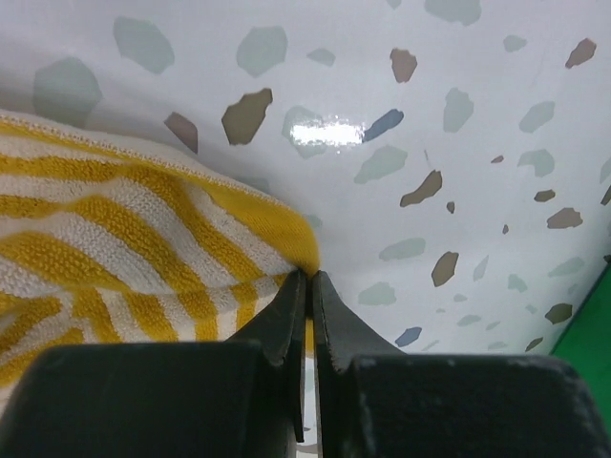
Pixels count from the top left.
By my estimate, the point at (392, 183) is 14.3 centimeters from the camera.
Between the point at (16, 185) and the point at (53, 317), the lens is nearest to the point at (16, 185).
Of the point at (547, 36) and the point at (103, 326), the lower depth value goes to the point at (547, 36).
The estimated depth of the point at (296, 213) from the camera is 13.2 centimeters.
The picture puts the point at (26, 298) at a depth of 12.6 centimeters.
